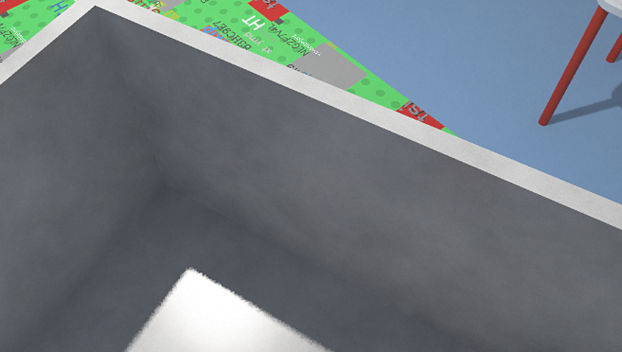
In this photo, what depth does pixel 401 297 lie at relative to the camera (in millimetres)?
449

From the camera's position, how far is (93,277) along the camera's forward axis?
1.593 ft

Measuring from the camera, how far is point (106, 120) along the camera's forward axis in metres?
0.421

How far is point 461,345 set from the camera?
45.3 centimetres

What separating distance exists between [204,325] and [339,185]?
18.4cm

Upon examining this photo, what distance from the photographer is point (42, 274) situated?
0.430 meters

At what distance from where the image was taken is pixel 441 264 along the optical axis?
0.378 meters

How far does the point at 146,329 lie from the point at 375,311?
0.193 meters

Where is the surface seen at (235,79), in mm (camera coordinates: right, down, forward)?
(-47, -59, 341)

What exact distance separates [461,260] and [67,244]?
0.305 metres

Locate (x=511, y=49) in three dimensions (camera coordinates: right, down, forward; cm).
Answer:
(66.8, -42.2, 188.1)

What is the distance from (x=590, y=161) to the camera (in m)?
1.623

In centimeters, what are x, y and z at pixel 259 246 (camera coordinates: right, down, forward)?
(-4.7, 6.4, 50.3)

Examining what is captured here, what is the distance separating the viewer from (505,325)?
1.293ft

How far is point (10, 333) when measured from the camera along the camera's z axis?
0.426 metres
